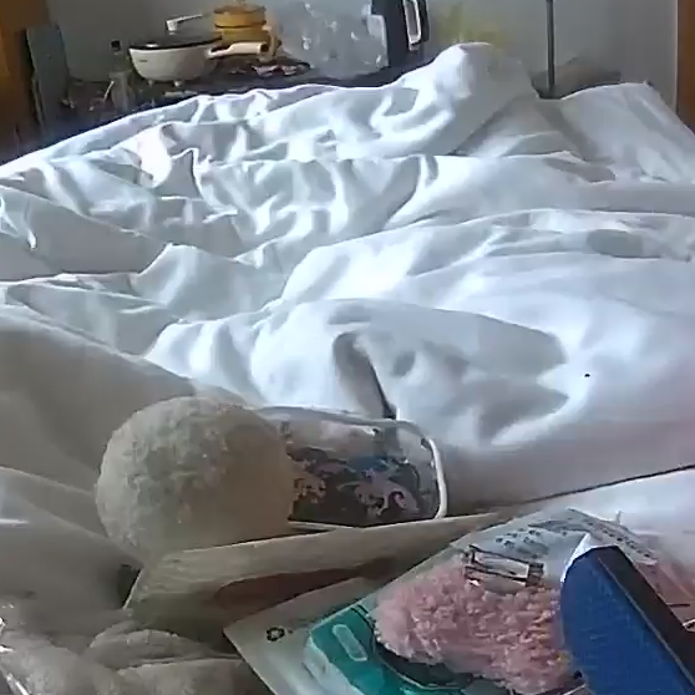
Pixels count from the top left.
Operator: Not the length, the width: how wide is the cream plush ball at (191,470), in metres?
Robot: 0.070 m
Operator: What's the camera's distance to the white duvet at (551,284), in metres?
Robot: 0.428 m
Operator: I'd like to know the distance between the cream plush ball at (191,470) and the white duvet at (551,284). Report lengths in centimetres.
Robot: 27.5 cm
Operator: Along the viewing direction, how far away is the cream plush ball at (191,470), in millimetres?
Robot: 253 mm
